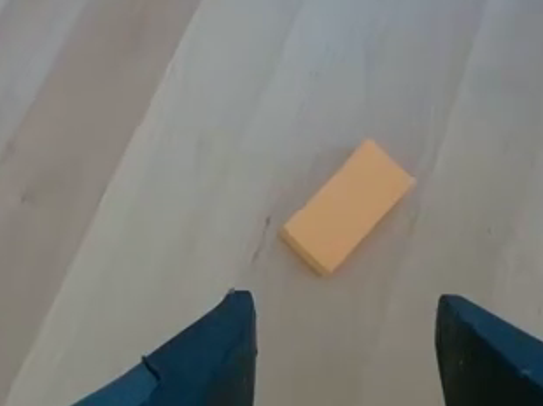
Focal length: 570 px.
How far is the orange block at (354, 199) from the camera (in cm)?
28.1
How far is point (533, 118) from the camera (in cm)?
30.6
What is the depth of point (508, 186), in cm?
29.4
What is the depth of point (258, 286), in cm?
26.1
